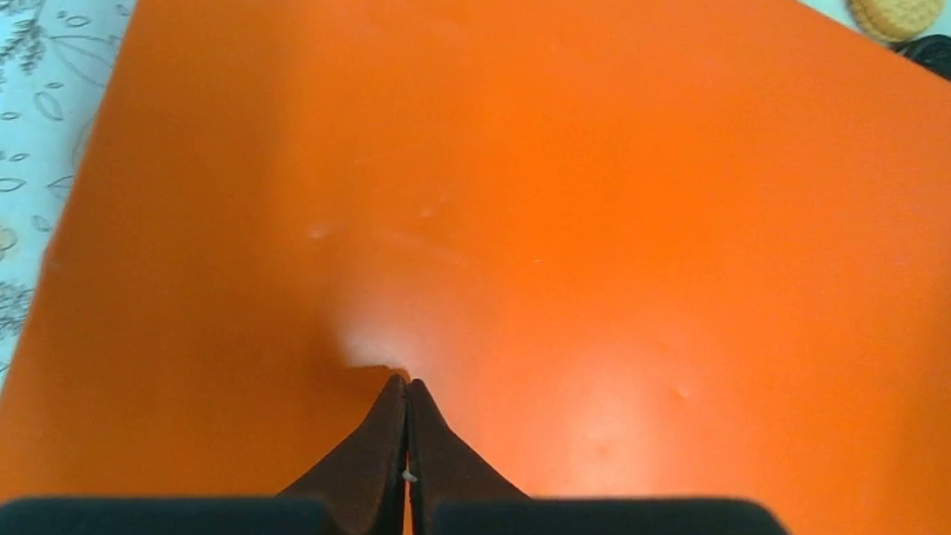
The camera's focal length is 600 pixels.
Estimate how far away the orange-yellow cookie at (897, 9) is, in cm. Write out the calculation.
Physical span ≈ 4.3 cm
Opposite edges: (850, 9), (942, 9)
Apparent span = 942 - 850 = 92 px
Depth = focal length · physical span / apparent span = 600 · 4.3 / 92 = 28.0 cm
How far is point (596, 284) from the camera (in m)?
0.159
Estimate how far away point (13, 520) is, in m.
0.033
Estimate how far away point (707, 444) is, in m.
0.169
